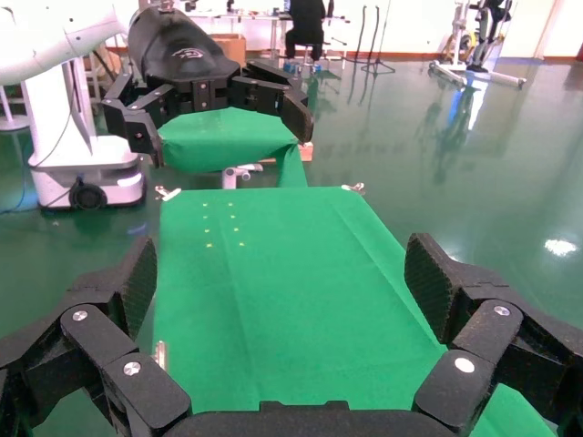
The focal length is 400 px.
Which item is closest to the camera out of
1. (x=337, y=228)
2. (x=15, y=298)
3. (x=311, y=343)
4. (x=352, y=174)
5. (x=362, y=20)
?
(x=311, y=343)

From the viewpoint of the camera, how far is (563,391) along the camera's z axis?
9.8 cm

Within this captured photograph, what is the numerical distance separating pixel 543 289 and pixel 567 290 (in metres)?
0.090

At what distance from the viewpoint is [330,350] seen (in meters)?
0.659

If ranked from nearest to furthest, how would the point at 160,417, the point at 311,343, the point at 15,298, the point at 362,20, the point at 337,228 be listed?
the point at 160,417
the point at 311,343
the point at 337,228
the point at 15,298
the point at 362,20

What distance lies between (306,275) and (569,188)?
2.262m

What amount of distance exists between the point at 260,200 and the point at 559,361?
96.6 cm

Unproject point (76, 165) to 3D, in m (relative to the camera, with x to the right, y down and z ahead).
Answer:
(-0.995, -0.247, 1.750)

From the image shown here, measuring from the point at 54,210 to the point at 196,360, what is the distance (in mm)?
1610

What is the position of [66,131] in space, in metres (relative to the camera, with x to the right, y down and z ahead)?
(-1.018, -0.393, 1.707)

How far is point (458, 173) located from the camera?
2.526 m

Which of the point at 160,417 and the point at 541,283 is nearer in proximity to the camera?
the point at 160,417

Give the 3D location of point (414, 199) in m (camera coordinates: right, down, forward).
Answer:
(0.670, -0.102, 2.249)

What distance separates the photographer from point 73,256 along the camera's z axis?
1.580m

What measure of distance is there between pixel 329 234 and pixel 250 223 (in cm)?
18.9

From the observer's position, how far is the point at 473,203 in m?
2.243

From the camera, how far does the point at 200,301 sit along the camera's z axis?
0.734 meters

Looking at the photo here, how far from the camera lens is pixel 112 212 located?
185.8cm

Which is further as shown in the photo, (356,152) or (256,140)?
(356,152)

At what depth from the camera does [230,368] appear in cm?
61.7

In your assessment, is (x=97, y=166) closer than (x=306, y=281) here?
No

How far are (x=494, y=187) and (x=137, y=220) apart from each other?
1985 millimetres

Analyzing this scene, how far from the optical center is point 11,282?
1.424 meters
